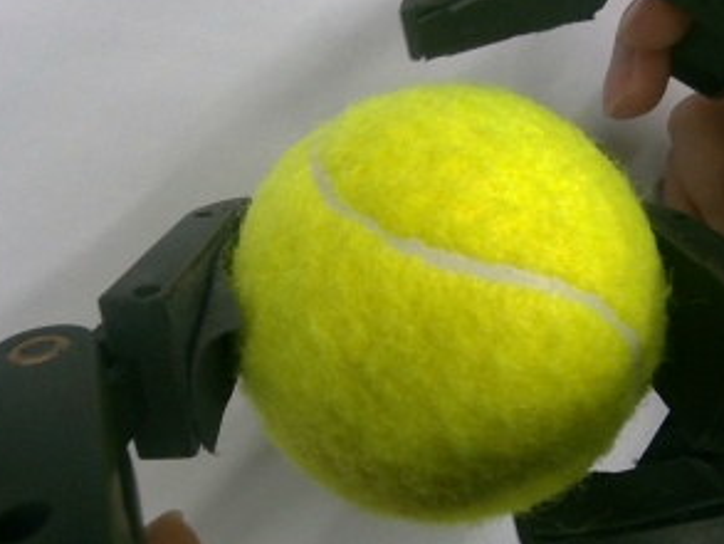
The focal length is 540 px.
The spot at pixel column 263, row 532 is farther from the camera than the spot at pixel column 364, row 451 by 8.6 centimeters.
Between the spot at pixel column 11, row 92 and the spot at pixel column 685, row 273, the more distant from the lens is the spot at pixel column 11, row 92.
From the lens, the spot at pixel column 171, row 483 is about 14.0 centimeters away.
